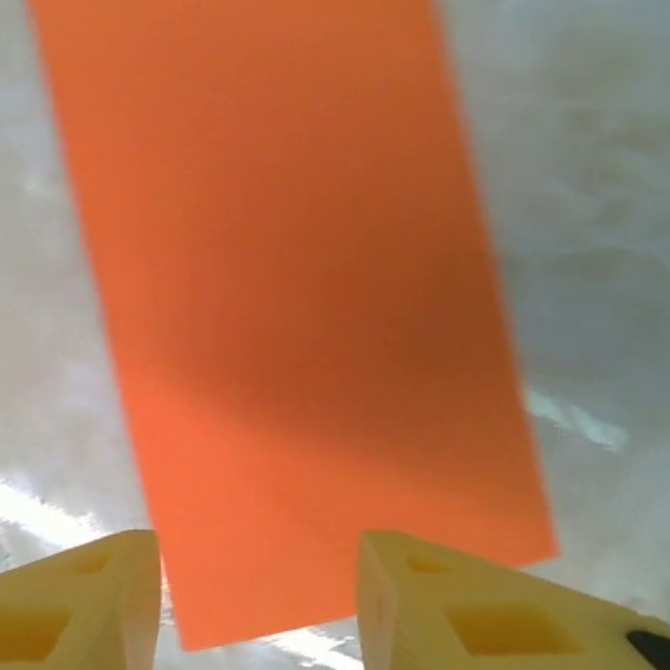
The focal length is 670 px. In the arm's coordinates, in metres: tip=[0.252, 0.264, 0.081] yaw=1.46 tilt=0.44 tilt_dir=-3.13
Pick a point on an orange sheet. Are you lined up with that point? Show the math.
Orange sheet: pixel (242, 48)
Where the gripper would land: (274, 446)
Offset right in the picture ≈ -0.008 m
Offset up in the picture ≈ 0.100 m
Picture right, in the arm's axes = (cos(yaw), sin(yaw)) = (cos(1.46), sin(1.46)) = (0.111, 0.994)
Picture up, in the arm's axes = (-sin(yaw), cos(yaw)) = (-0.994, 0.111)
Move = offset right × picture right + offset up × picture up = -0.008 × (0.111, 0.994) + 0.100 × (-0.994, 0.111) = (-0.100, 0.003) m
Target = tip + move = (0.252, 0.264) + (-0.100, 0.003) = (0.152, 0.267) m
Length of the move = √((-0.100)² + 0.003²) = 0.100 m
Lined up (within 0.02 m)? 0.100 ≥ 0.02, so no
